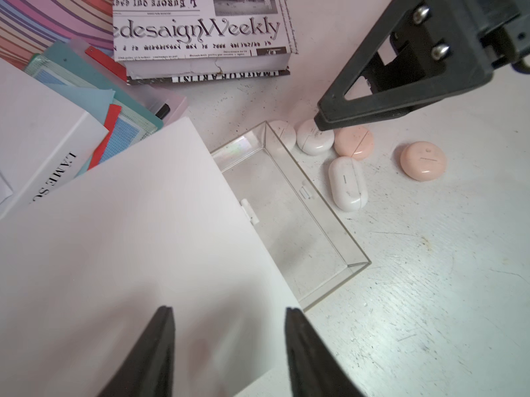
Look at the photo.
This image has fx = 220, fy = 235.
Of the beige-pink cases located at 423,160 and the white pebble-shaped earphone cases located at 347,184, the one with less distance to the fingertips is the white pebble-shaped earphone cases.
